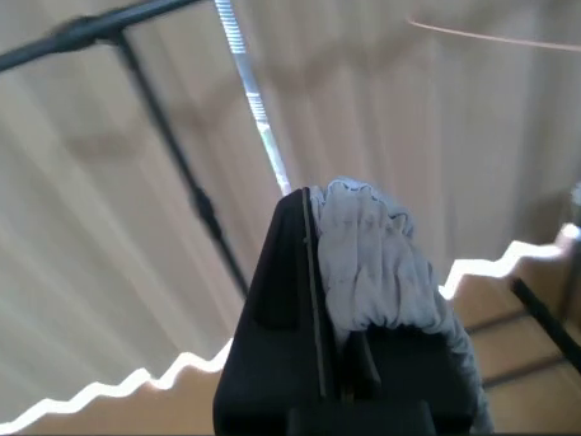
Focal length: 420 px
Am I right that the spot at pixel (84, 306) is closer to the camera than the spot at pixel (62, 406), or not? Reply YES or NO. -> YES
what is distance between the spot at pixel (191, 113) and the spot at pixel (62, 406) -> 116.4 centimetres
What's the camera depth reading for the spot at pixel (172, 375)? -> 140.3 centimetres
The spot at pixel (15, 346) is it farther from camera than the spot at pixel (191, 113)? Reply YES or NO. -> YES
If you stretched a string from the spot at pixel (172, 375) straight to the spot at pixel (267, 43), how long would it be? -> 112.5 centimetres
